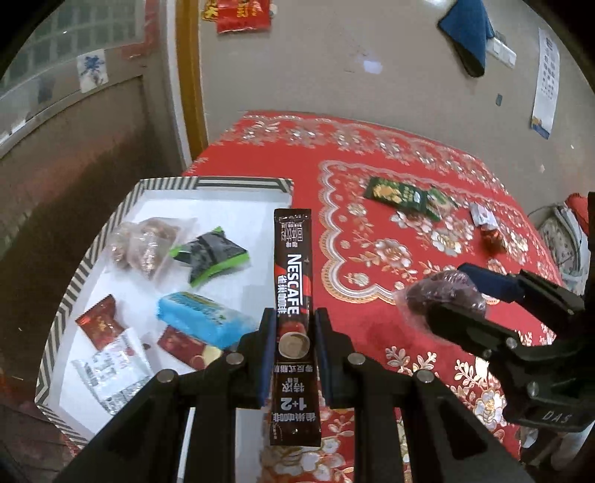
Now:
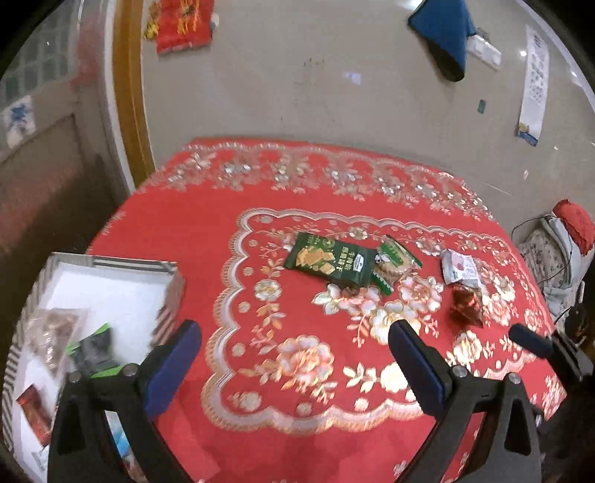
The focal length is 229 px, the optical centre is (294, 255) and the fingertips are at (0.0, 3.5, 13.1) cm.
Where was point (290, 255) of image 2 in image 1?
[367, 190]
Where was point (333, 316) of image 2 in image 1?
[405, 229]
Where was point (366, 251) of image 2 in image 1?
[420, 191]
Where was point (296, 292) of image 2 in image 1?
[377, 212]
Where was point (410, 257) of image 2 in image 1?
[449, 201]
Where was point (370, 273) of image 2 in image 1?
[425, 206]
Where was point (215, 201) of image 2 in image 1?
[293, 153]
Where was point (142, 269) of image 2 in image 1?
[254, 186]
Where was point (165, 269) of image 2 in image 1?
[280, 186]
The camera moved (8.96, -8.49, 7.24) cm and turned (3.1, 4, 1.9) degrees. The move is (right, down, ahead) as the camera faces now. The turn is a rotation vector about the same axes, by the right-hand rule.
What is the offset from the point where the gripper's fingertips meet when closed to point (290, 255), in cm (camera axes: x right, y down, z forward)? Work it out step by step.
Same point in image 1: (367, 190)
Lens distortion: too large to triangulate
Estimated depth: about 26.0 cm
Right of the camera = (x - centre x) * depth / focal length = (290 - 294) * 26.0 / 229 = -0.5 cm
Down from the camera = (y - centre y) * depth / focal length = (255 - 255) * 26.0 / 229 = 0.0 cm
From the fingertips = (right, down, depth) - fingertips = (-0.5, 0.0, 26.0) - (0.0, 3.5, 13.1) = (-0.5, -3.5, 12.9) cm
If I closed now, would that point be between the fingertips? no
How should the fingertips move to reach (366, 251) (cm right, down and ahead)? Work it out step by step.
Same point in image 1: (420, 191)
Lens distortion: too large to triangulate
Estimated depth: about 25.2 cm
Right of the camera: about 8.3 cm
Down from the camera: about -0.5 cm
From the fingertips = (right, down, depth) - fingertips = (8.3, -0.5, 25.2) - (0.0, 3.5, 13.1) = (8.3, -4.0, 12.1) cm
If I closed now, would that point be between the fingertips? no
